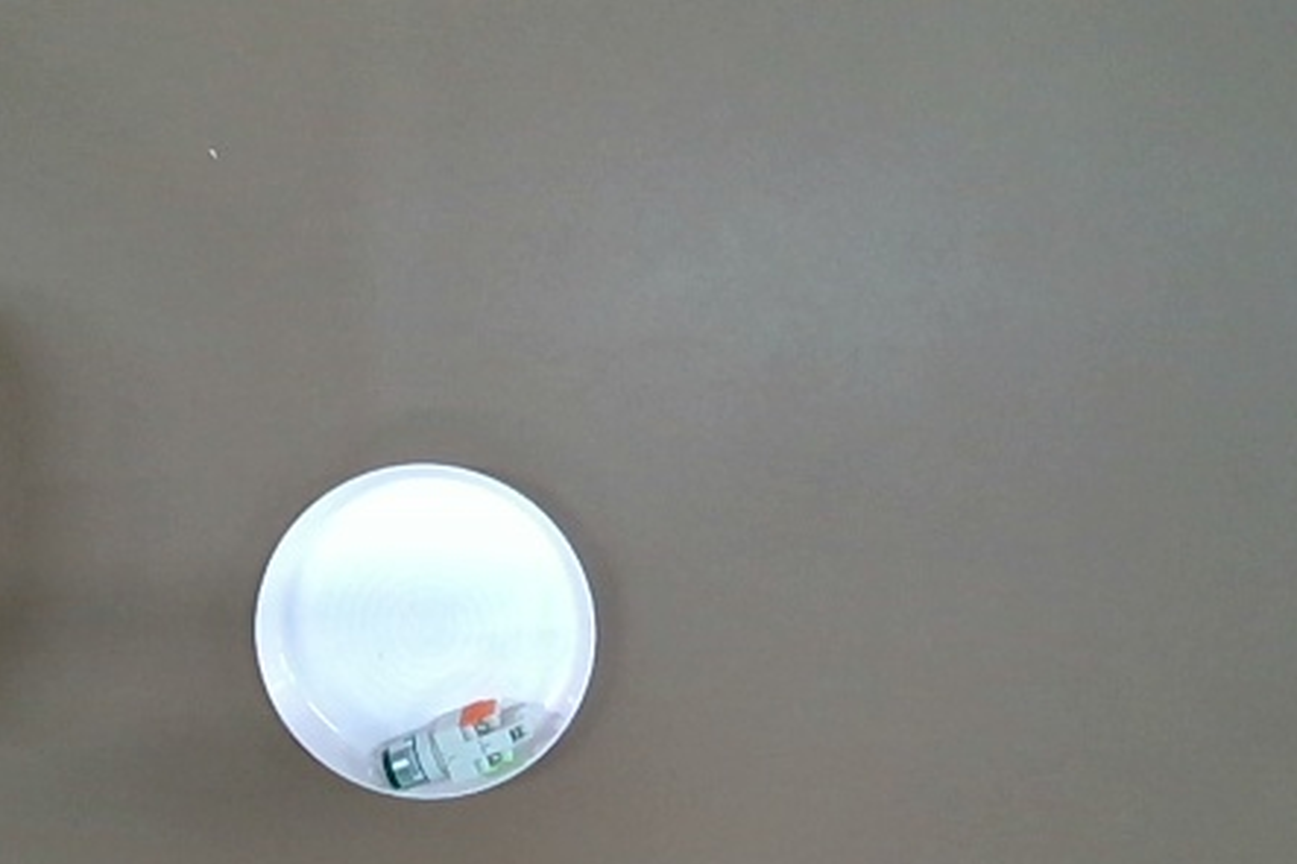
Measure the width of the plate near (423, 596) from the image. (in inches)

7.3 in

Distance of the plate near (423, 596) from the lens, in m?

0.623 m

